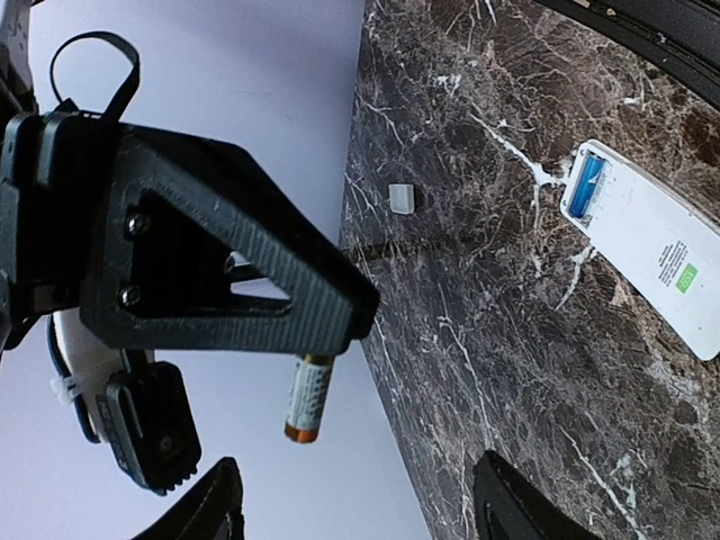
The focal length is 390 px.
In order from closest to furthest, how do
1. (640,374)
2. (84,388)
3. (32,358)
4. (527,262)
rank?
(84,388) → (640,374) → (527,262) → (32,358)

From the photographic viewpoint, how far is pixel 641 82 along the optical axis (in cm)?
15.1

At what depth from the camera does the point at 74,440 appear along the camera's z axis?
63.5cm

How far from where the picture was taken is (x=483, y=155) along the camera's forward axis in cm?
31.5

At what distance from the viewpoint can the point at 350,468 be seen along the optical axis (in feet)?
2.217

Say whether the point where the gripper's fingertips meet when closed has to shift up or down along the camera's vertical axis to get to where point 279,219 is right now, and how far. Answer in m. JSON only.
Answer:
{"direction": "up", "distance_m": 0.067}

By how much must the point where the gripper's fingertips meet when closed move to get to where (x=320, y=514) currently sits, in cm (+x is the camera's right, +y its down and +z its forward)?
(-5.9, 39.4, 52.2)

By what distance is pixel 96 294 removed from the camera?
9.9cm

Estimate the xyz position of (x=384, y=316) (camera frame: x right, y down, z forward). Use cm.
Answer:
(5.7, 7.6, 64.8)

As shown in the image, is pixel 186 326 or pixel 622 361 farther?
pixel 622 361

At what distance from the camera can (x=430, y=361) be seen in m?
0.492

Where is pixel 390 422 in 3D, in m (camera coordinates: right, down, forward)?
(0.078, 0.289, 0.700)

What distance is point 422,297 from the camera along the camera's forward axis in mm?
488

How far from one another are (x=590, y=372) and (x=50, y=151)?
12.16 inches

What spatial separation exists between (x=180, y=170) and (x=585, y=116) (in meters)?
0.232

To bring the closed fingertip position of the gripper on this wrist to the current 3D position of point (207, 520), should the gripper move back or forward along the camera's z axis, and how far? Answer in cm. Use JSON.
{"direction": "back", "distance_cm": 2.4}

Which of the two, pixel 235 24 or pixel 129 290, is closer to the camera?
pixel 129 290

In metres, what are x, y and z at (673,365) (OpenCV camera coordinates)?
(0.184, 0.053, 0.161)

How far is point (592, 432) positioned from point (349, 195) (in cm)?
58.9

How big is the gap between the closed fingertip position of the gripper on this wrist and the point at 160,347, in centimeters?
6.5

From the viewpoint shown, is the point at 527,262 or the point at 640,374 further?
the point at 527,262

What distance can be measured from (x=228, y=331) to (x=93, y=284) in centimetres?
4.8

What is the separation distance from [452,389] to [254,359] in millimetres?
504

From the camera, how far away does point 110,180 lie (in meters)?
0.090

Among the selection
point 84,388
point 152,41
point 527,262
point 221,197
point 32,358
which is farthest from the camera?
point 32,358

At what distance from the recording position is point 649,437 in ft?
0.577
